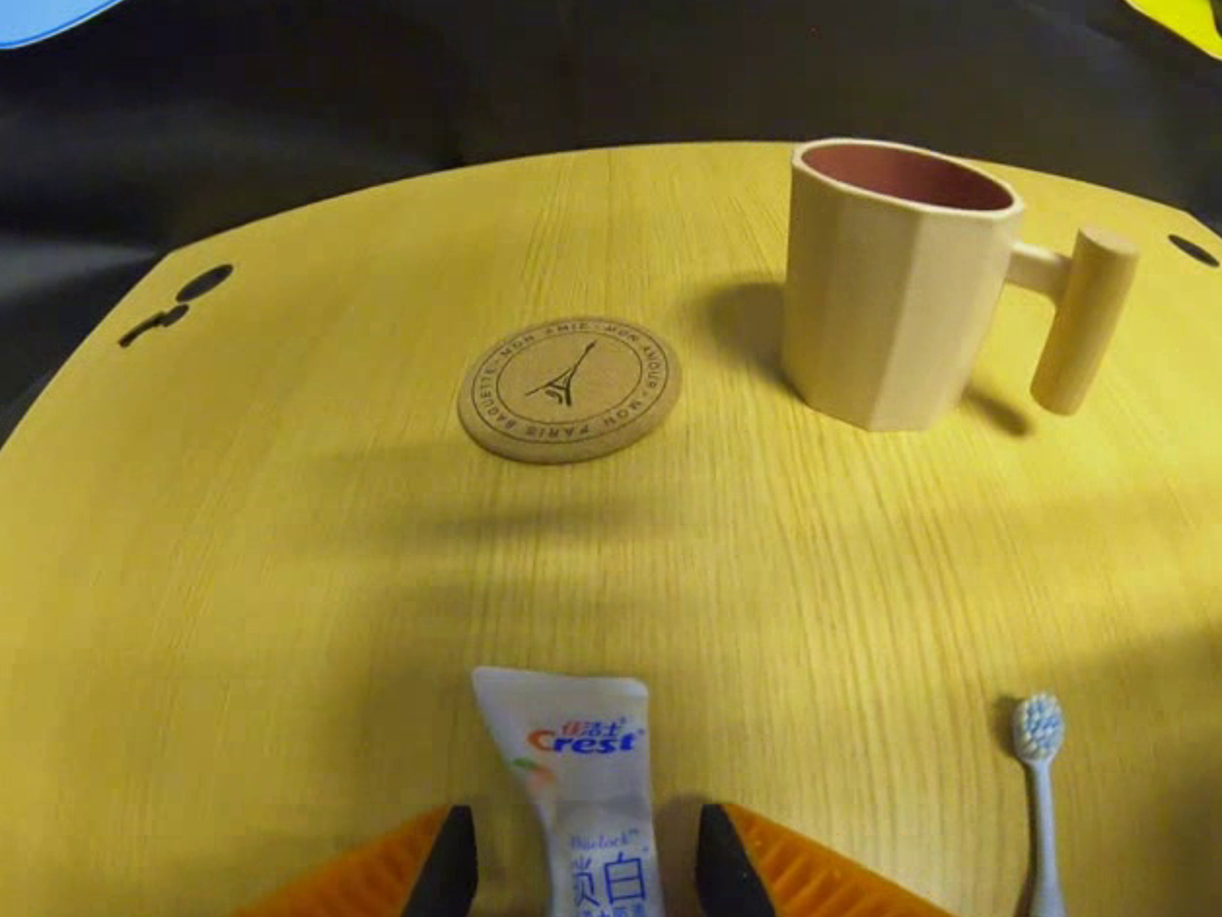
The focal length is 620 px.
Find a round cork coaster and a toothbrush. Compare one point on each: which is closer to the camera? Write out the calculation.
Round cork coaster: at (575, 386), depth: about 24.3 cm
Toothbrush: at (1042, 711), depth: about 14.1 cm
Depths: 14.1 < 24.3
Closer to the camera: toothbrush
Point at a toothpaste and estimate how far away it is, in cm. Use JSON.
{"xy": [565, 721], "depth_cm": 14.8}
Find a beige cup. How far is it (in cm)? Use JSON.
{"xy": [903, 220], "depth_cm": 13.6}
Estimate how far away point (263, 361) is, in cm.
29.4
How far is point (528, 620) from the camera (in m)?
0.189
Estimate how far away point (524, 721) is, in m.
0.147
